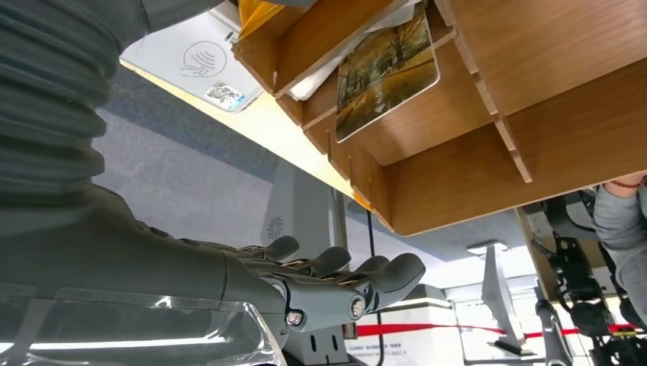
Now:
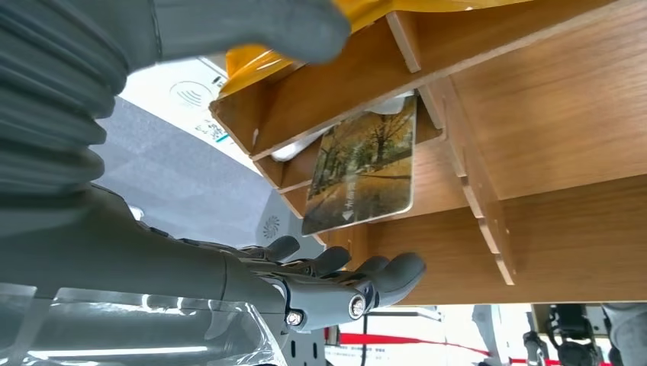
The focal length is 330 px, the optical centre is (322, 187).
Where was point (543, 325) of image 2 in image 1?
[552, 291]
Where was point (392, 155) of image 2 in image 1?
[412, 52]
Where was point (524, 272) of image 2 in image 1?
[539, 171]
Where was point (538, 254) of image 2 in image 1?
[549, 153]
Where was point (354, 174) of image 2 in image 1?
[378, 78]
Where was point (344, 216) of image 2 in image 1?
[377, 110]
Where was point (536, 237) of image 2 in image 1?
[546, 139]
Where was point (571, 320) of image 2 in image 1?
[578, 282]
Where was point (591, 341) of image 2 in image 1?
[601, 299]
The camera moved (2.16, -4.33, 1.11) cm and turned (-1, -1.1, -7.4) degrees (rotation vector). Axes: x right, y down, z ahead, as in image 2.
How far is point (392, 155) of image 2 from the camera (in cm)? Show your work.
In image 1: (412, 52)
Lens distortion: small
Without the rotation = (412, 52) rotated by (1, 1.1, 7.4) degrees = (437, 58)
Disparity in y = 58 - 155 = -97 px
Pixels from centre = 58 - 187 = -129 px
Depth = (focal length * move down - pixels from centre * move ahead) / disparity = (330 * (-4.33) - (-129) * 1.11) / (-97) = (-1428.9 - (-143.19)) / (-97) = -1285.71 / (-97) = 13.3 cm
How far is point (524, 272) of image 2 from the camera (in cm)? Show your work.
In image 1: (539, 171)
Lens distortion: small
Without the rotation = (539, 171) rotated by (1, 1.1, 7.4) degrees = (549, 194)
Disparity in y = 194 - 272 = -78 px
Pixels from centre = 194 - 187 = 7 px
Depth = (focal length * move down - pixels from centre * move ahead) / disparity = (330 * (-4.33) - 7 * 1.11) / (-78) = (-1428.9 - 7.77) / (-78) = -1436.67 / (-78) = 18.4 cm
